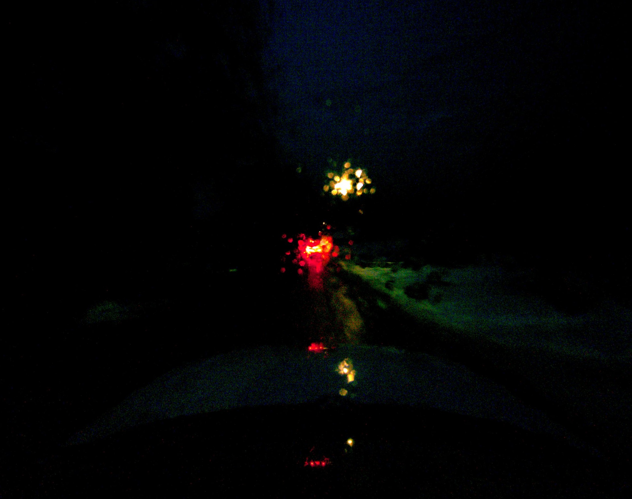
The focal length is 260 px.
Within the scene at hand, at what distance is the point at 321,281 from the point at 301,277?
1619 mm

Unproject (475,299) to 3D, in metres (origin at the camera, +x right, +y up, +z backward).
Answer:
(3.78, -1.18, -6.30)

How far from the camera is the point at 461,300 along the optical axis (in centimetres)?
635

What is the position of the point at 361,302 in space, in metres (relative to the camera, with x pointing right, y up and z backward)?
(1.21, -1.40, -7.07)

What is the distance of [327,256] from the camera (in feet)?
238

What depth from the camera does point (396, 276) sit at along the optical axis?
37.6ft

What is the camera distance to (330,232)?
72355 mm

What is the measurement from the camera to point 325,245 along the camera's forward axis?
238 ft

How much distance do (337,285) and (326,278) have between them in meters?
2.35

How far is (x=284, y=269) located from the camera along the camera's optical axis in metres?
17.4

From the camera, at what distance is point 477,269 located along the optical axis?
12.1 metres

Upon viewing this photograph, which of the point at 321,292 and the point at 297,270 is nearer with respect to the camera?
the point at 321,292

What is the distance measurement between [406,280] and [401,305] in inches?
159

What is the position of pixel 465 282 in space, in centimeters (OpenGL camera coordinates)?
(504, -112, -897)

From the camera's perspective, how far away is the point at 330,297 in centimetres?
782

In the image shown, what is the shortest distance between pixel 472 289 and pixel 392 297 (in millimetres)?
2504

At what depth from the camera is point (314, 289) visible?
9.03m

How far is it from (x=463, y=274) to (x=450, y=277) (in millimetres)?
1487

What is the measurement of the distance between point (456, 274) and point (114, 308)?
11.9 m
